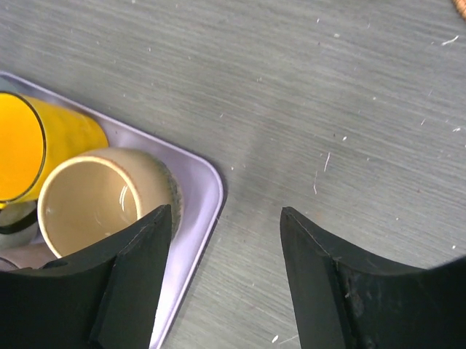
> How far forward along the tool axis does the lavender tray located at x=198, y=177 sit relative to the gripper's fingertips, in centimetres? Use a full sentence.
Along the gripper's pointing direction, the lavender tray located at x=198, y=177 lies ahead of the fingertips by 9.4 cm.
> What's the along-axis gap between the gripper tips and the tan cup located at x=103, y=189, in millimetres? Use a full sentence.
Counting only the direction the gripper points, the tan cup located at x=103, y=189 is ahead of the jaw tips by 72 mm.
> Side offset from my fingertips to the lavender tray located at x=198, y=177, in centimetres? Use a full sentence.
The left/right displacement of the lavender tray located at x=198, y=177 relative to the tool tip is 2.7 cm left.
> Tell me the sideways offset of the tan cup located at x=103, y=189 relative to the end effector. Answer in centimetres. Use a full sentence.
Laterally, the tan cup located at x=103, y=189 lies away from the gripper tips by 11.0 cm left.
